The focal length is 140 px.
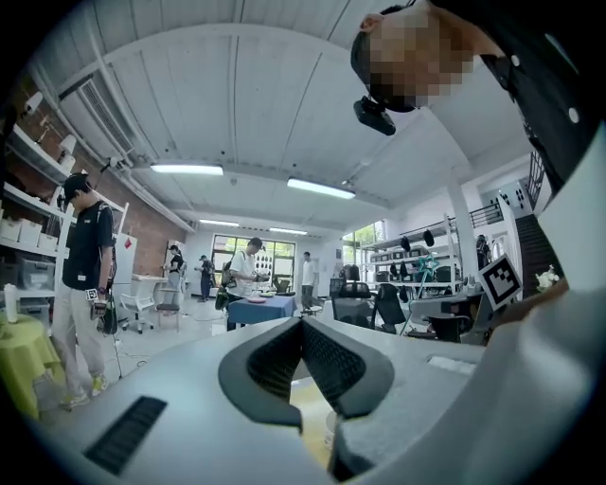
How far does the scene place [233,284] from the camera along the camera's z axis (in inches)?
70.27

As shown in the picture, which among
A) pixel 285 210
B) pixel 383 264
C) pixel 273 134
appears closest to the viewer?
pixel 273 134

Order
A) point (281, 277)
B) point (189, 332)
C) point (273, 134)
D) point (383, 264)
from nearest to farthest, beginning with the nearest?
point (273, 134)
point (189, 332)
point (383, 264)
point (281, 277)

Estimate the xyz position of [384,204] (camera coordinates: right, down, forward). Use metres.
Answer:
(1.949, -0.923, 3.106)

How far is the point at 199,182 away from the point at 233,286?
2489 mm

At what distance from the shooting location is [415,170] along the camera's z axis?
198.2 cm

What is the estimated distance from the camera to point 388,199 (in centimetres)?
306.3

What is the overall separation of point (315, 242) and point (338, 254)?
1.25 m

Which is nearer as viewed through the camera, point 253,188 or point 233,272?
point 233,272

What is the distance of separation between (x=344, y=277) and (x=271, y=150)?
18.832 ft

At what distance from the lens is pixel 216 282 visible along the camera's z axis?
4.90 m

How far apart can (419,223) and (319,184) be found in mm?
7364

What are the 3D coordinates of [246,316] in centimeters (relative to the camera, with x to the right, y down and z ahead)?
(-65.1, 85.1, 146.3)

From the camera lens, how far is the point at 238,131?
1549 mm

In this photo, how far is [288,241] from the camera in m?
5.82

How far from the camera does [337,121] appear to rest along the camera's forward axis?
141.6 centimetres

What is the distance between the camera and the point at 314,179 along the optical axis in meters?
2.61

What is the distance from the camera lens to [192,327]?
7.115 feet

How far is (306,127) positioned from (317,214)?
9.112 feet

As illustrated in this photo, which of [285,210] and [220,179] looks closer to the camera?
[220,179]

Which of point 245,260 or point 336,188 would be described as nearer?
point 245,260

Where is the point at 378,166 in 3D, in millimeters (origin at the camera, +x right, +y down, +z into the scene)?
(1255, -1286, 2082)

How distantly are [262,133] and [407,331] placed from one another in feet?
9.62
